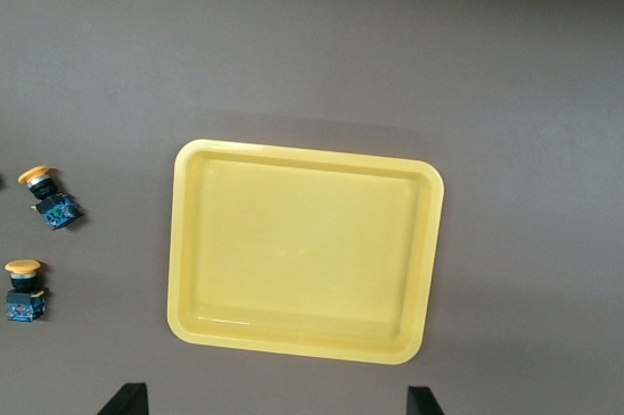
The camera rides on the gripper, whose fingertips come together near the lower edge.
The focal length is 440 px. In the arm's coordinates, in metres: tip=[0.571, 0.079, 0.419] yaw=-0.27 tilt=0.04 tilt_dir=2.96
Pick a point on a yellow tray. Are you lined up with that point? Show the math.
Yellow tray: at (302, 252)
Where the gripper would land: (313, 244)
Gap right in the image: about -0.014 m
Gap up in the image: about -0.012 m
Image right, in the arm's axes = (cos(yaw), sin(yaw)) = (cos(-0.27), sin(-0.27)) = (0.964, -0.267)
Image up, in the arm's axes = (-sin(yaw), cos(yaw)) = (0.267, 0.964)
Move = gap right * image right + gap up * image up = -0.014 * (0.964, -0.267) + (-0.012) * (0.267, 0.964) = (-0.017, -0.008) m
Goal = tip + move = (0.571, 0.079) + (-0.017, -0.008) = (0.554, 0.071) m
Distance to move = sqrt((-0.017)^2 + (-0.008)^2) = 0.019 m
Lined up (within 0.02 m)? 0.019 < 0.02, so yes
